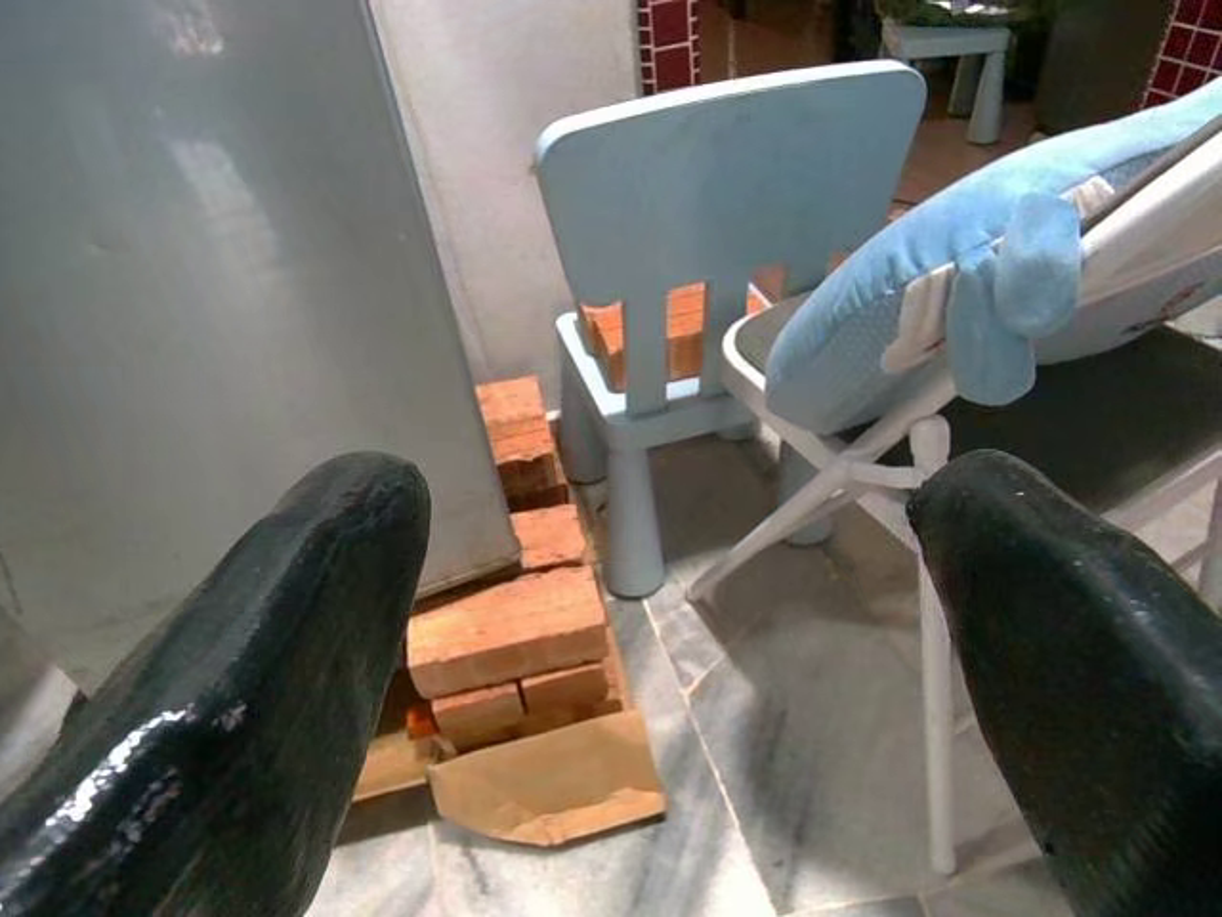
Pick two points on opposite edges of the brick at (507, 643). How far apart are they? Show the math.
Actual size ≈ 9.8 cm
Edge pixels: (493, 587), (516, 678)
Size in pixels = √((516 − 493)² + (678 − 587)²) = 94 px
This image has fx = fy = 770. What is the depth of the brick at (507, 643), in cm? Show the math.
Distance = focal length × actual size ÷ size in pixels = 770 × 9.8 ÷ 94 = 80.3 cm
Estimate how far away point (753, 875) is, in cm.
76.5
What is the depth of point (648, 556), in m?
1.016
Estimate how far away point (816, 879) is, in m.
0.757
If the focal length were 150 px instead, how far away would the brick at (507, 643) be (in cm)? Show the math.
Distance = focal length × actual size ÷ size in pixels = 150 × 9.8 ÷ 94 = 15.6 cm
